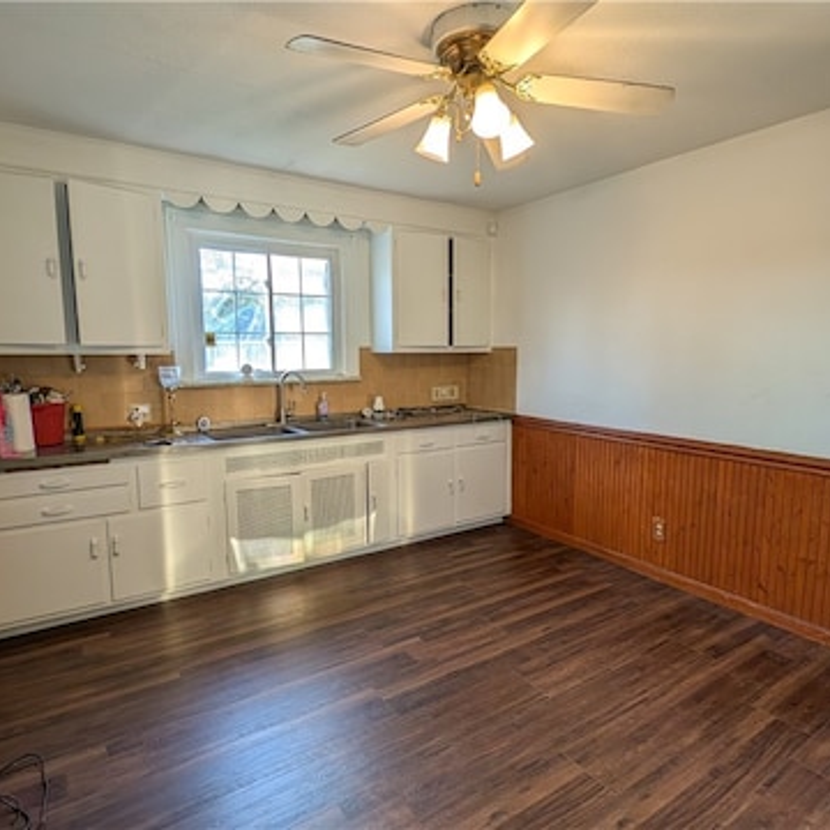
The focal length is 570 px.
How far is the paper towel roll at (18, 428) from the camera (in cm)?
272.5
